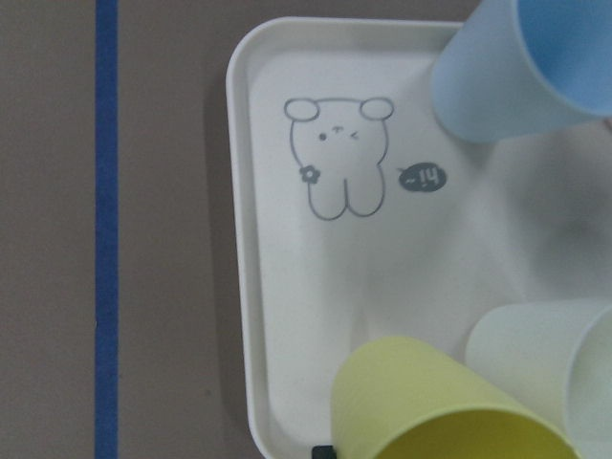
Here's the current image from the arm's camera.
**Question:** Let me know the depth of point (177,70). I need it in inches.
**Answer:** About 8.7 inches.

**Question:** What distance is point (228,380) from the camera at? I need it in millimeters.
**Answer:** 216 millimeters.

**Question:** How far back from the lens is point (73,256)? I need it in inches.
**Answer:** It's roughly 8.1 inches from the lens.

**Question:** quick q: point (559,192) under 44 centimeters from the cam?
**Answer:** yes

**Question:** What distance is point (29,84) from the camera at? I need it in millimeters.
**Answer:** Looks like 205 millimeters.

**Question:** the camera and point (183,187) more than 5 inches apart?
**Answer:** yes

